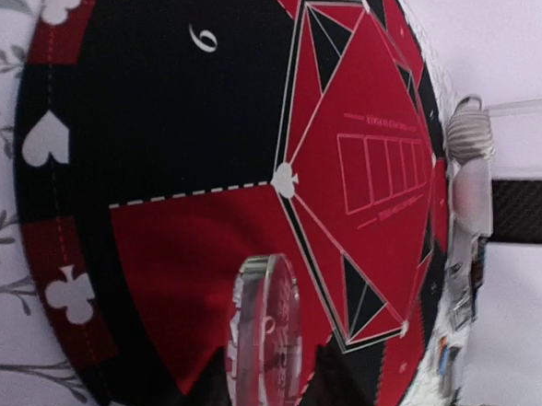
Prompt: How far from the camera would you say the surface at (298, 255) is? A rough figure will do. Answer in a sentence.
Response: Relative to the camera, the surface at (298, 255) sits at a depth of 6 inches.

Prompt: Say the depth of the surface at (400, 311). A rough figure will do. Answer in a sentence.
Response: The camera is separated from the surface at (400, 311) by 9 inches.

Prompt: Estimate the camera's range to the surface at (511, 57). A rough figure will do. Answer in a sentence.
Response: From the lens, the surface at (511, 57) is about 18 inches away.

